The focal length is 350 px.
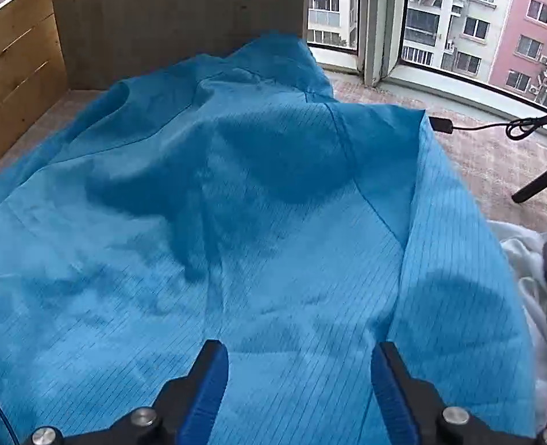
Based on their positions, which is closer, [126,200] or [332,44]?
[126,200]

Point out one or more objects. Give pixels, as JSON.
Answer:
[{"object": "white cloth", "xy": [527, 276]}, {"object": "big blue striped garment", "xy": [240, 241]}]

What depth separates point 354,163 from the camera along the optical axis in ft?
1.058

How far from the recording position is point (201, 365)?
9.7 cm

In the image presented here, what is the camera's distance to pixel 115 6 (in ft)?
1.466

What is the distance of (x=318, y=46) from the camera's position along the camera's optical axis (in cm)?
51.7

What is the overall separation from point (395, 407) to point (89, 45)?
0.693 m

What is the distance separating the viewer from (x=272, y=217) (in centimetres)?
32.7

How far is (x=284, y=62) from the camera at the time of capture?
0.397 metres

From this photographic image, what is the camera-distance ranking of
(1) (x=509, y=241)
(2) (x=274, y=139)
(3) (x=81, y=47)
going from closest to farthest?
(1) (x=509, y=241) → (2) (x=274, y=139) → (3) (x=81, y=47)

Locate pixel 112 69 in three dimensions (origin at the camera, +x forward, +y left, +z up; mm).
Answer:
(544, 287, 275)

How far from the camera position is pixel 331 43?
0.499 meters

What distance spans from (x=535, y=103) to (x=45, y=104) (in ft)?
2.837

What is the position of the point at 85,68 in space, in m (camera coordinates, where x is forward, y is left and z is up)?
(0.573, 0.367, 0.304)

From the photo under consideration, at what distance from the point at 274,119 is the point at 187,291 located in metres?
0.177

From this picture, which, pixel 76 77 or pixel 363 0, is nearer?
pixel 363 0

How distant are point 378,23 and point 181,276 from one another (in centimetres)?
39.2

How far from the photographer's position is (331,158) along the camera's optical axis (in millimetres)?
321
